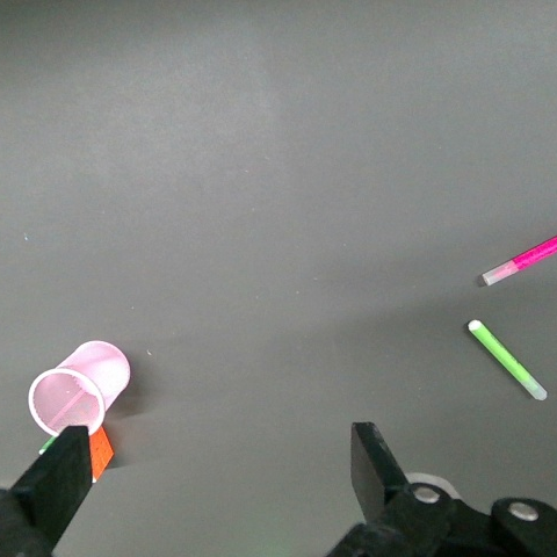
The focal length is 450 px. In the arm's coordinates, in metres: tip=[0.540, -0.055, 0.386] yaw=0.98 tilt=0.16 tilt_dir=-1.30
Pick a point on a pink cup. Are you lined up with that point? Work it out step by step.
Pink cup: pixel (73, 393)
Spot straight below the gripper: (276, 266)
Error right in the picture: about -0.249 m
Error up in the picture: about -0.150 m
Picture right, in the arm's axes = (cos(yaw), sin(yaw)) = (cos(0.98), sin(0.98)) = (0.557, 0.830)
Picture up, in the arm's axes = (-sin(yaw), cos(yaw)) = (-0.830, 0.557)
Move = error right * picture right + error up * picture up = -0.249 * (0.557, 0.830) + (-0.150) * (-0.830, 0.557) = (-0.014, -0.290) m
New position = tip + move = (0.540, -0.055) + (-0.014, -0.290) = (0.526, -0.345) m
Distance to move = sqrt((-0.014)^2 + (-0.290)^2) = 0.290 m
Lined up (within 0.02 m)? 0.290 >= 0.02, so no
